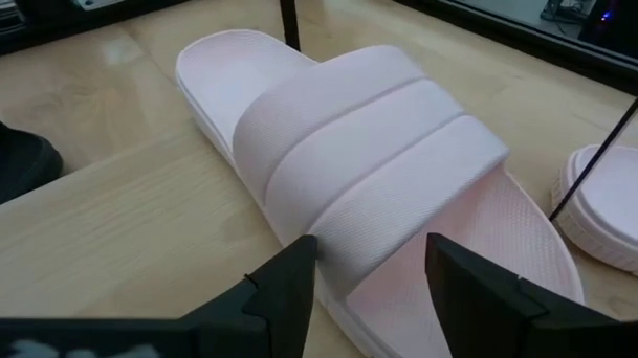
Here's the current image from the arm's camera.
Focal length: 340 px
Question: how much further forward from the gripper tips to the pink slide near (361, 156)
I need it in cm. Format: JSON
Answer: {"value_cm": 1.8}

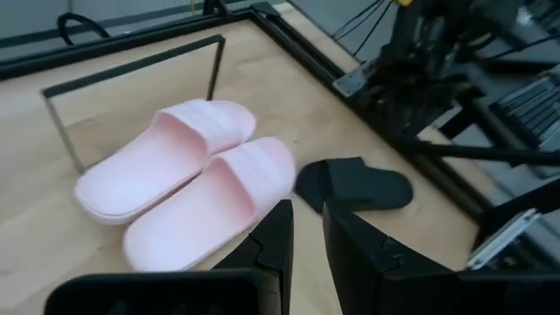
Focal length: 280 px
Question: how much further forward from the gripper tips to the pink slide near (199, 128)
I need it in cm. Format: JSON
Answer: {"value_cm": 24.8}

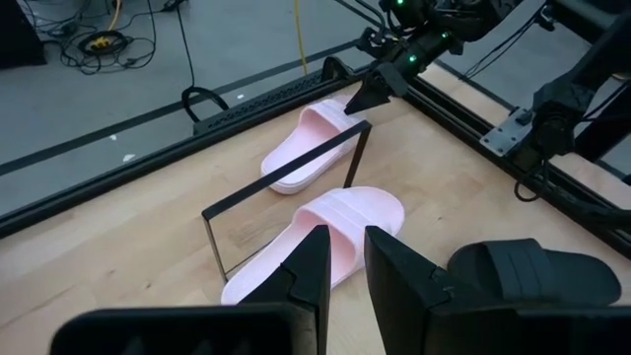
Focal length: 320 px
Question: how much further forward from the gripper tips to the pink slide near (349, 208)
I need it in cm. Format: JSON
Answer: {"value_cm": 24.3}

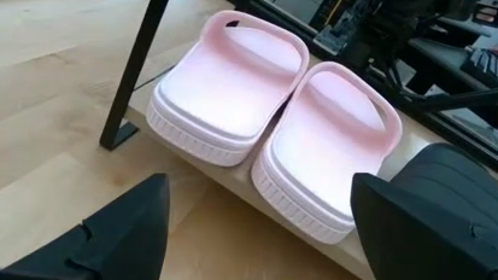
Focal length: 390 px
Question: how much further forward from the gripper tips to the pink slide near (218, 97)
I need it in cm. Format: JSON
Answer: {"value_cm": 16.0}

